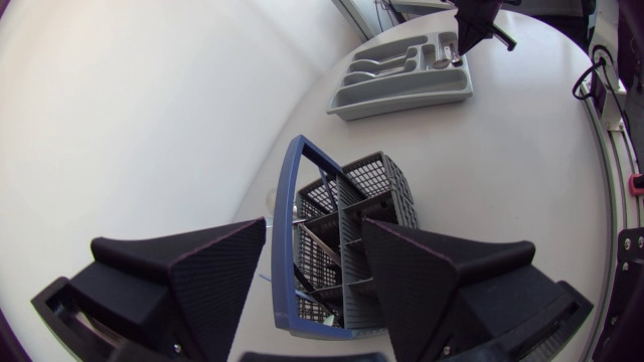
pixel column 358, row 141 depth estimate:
52 centimeters
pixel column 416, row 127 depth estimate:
43 centimeters
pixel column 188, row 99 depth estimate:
59 centimeters
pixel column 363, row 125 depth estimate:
54 centimeters
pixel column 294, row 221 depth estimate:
31 centimeters
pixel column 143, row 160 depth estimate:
51 centimeters
